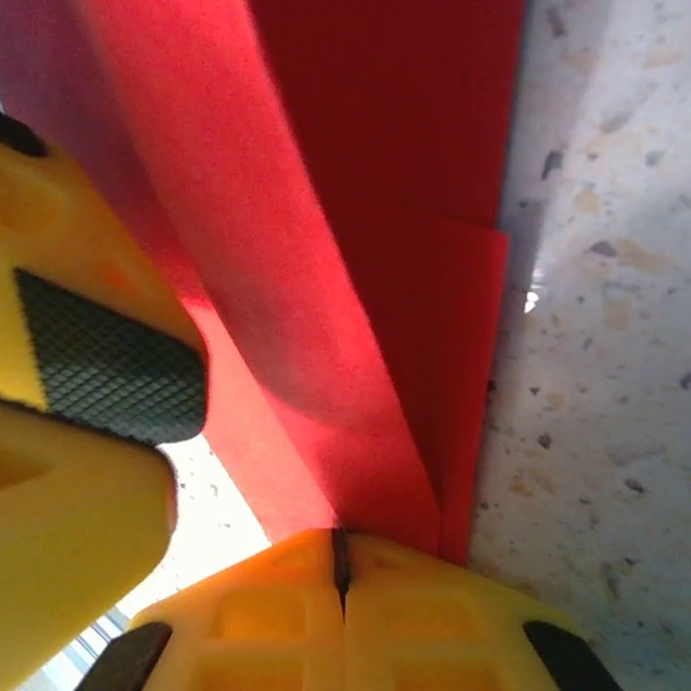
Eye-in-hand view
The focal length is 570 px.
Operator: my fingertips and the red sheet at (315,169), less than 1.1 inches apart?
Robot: No
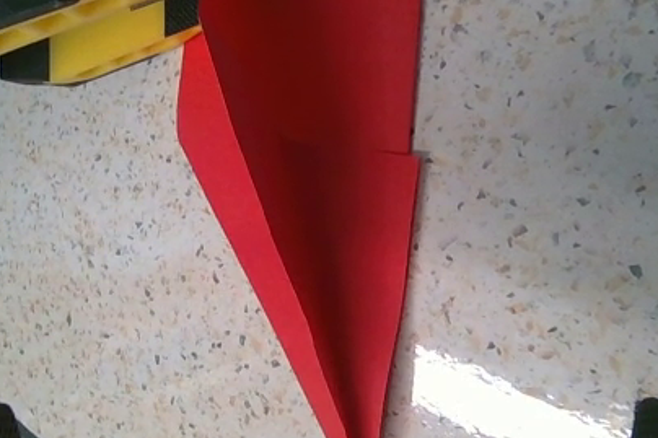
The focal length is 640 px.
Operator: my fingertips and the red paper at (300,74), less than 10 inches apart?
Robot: Yes
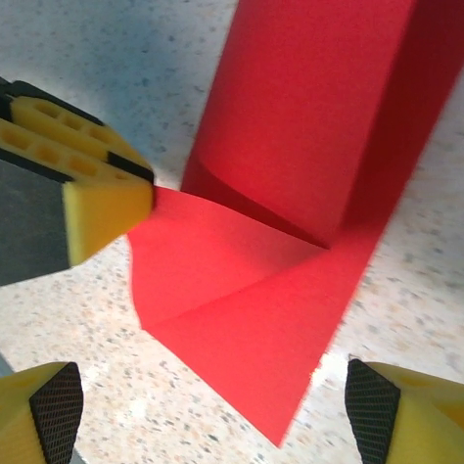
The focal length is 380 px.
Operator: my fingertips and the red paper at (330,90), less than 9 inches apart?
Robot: Yes
